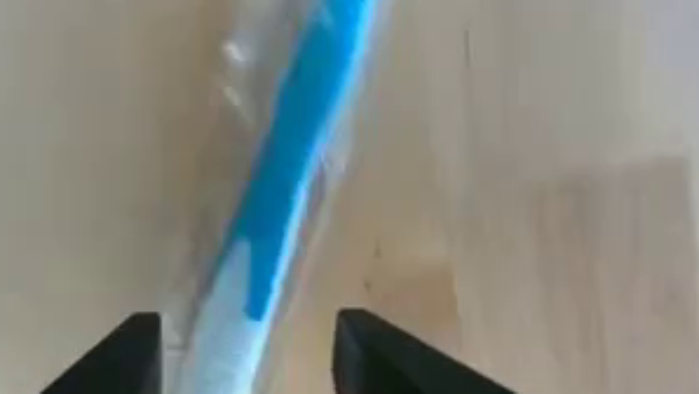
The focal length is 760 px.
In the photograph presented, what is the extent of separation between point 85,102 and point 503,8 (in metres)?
0.071

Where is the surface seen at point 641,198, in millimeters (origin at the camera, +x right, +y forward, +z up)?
(50, 147, 0)

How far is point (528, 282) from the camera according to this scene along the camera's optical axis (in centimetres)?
14.6

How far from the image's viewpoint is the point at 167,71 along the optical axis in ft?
0.409

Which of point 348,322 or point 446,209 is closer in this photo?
point 348,322

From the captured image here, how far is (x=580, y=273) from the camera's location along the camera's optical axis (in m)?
0.148

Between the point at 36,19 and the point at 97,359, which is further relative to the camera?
the point at 36,19

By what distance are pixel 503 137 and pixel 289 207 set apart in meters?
0.038

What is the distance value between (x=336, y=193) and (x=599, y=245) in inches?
1.90

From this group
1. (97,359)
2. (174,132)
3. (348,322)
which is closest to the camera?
(97,359)

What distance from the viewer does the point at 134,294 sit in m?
0.132

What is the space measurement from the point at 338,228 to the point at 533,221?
0.034 metres

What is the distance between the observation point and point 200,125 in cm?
12.8

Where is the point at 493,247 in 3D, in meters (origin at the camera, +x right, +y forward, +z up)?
(0.024, 0.143, -0.009)

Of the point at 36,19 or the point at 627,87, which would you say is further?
the point at 627,87

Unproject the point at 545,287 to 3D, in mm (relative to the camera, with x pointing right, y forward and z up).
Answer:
(34, 147, -16)

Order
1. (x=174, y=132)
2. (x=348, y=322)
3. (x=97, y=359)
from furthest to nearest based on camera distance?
1. (x=174, y=132)
2. (x=348, y=322)
3. (x=97, y=359)

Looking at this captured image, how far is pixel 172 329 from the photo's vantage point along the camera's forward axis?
13.4 cm

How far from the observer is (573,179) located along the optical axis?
0.143 m

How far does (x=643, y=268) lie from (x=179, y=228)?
8.4 cm

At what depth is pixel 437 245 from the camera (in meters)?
0.141

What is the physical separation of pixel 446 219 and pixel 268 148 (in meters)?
0.034

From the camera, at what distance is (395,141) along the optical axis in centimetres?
13.6
